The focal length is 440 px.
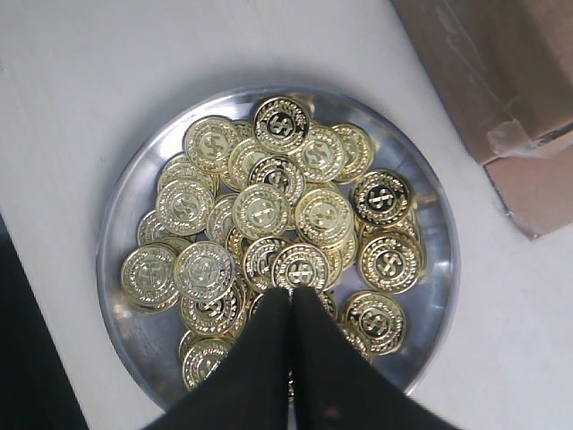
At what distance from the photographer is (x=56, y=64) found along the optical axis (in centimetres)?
27.7

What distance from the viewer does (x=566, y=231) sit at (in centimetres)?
25.9

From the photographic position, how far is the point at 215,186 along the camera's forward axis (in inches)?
10.33

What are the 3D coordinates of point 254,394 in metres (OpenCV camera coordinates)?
(-0.005, 0.031, 0.069)

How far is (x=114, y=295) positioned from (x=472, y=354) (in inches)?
8.09

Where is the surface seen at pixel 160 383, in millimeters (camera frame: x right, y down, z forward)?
(-68, 102, 243)

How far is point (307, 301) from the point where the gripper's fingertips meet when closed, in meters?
0.017

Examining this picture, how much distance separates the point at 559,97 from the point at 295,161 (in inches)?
5.32

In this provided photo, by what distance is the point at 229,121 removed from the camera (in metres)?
0.263

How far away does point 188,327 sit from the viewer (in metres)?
0.249

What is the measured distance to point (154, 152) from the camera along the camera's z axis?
26.0 cm

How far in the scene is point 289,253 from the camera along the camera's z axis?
25.1cm

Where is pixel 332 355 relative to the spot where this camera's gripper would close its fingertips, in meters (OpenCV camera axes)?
(0.007, -0.005, -0.038)

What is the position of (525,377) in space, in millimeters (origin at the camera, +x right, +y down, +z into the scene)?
(136, 101, 251)

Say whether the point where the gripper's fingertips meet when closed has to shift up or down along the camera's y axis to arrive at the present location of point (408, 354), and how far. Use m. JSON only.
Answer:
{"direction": "down", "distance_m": 0.053}

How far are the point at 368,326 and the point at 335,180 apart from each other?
0.085 metres

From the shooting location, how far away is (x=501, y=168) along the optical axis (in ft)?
0.848

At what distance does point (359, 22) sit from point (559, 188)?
153 millimetres

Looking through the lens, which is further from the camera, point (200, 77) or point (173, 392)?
point (200, 77)

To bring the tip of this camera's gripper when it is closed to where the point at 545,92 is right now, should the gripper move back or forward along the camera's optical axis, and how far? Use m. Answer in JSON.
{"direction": "forward", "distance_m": 0.053}

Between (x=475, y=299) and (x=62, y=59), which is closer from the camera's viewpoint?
(x=475, y=299)

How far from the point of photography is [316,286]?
250 mm

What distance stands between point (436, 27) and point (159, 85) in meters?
0.163

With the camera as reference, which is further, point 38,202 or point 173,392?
point 38,202

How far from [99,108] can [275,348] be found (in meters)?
0.234
